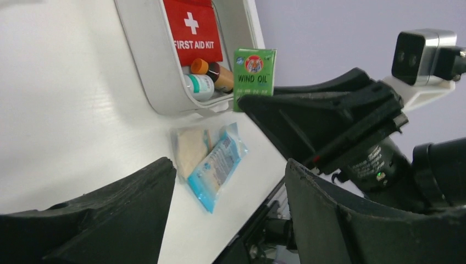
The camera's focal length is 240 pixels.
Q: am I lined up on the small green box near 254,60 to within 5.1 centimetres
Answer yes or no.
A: yes
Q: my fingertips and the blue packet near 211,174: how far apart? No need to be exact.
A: about 30 centimetres
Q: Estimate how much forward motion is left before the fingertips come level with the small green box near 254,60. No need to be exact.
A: about 9 centimetres
